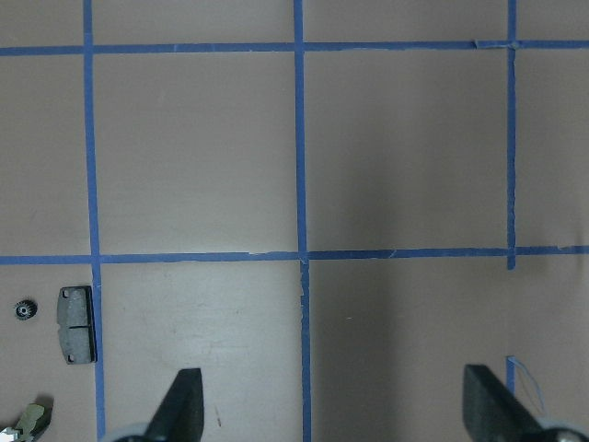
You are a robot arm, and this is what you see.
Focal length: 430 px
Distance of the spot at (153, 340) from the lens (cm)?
49.5 cm
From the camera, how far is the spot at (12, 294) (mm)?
491 mm
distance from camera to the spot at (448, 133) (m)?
0.492 m
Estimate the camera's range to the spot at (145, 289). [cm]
49.3 cm
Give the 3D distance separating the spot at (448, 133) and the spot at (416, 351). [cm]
25.6 cm
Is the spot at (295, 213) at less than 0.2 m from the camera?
no
